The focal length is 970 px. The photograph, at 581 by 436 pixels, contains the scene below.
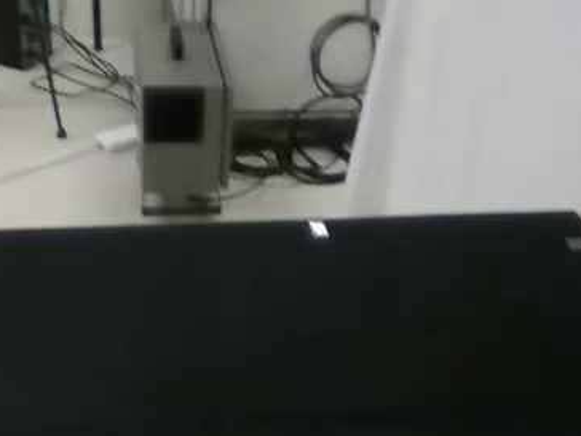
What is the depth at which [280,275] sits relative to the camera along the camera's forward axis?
1.033m

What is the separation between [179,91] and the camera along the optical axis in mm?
2193

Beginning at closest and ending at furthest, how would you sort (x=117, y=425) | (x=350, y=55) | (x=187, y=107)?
1. (x=117, y=425)
2. (x=187, y=107)
3. (x=350, y=55)

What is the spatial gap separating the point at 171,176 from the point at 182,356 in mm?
1427

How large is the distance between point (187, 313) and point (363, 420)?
0.215 metres

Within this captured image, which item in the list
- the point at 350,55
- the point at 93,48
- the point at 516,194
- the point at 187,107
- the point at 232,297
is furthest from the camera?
the point at 93,48

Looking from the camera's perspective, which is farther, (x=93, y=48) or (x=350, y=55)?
(x=93, y=48)

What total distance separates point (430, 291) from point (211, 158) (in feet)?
4.348

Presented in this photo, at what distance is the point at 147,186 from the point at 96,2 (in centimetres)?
97.4

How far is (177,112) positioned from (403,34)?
0.627m

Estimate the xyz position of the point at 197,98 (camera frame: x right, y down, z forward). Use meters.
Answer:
(-0.210, -0.269, 2.208)

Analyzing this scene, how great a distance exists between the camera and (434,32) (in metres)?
1.643

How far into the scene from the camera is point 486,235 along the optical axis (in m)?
1.136

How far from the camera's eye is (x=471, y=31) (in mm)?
1496

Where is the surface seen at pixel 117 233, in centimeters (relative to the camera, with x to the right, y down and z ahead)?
(-19.2, 1.8, 107.5)

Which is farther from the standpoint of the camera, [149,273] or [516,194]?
[516,194]

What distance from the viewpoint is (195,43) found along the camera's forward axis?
2.384m

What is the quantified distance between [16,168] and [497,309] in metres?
1.762

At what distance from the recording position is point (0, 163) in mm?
2517

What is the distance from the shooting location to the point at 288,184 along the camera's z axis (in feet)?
8.449

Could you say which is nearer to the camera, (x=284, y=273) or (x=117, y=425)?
(x=117, y=425)

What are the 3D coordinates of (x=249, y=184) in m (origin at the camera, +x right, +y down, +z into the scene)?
(-0.107, -0.088, 2.559)

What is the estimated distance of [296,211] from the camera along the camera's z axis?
2.460 metres
